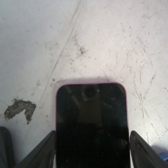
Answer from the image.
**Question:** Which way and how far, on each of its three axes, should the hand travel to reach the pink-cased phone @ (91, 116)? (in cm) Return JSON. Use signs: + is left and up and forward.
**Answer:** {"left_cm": 0.2, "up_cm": 1.8, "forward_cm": 0.8}

